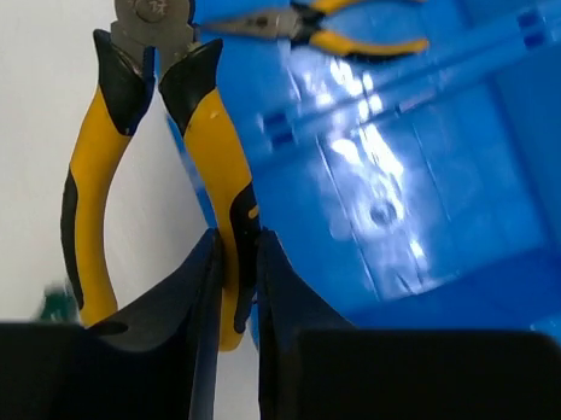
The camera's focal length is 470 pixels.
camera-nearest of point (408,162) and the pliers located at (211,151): the pliers located at (211,151)
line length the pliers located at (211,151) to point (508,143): 0.29m
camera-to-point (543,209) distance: 0.34m
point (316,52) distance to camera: 0.34m
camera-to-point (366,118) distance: 0.24m
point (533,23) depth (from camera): 0.23m
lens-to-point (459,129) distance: 0.34m
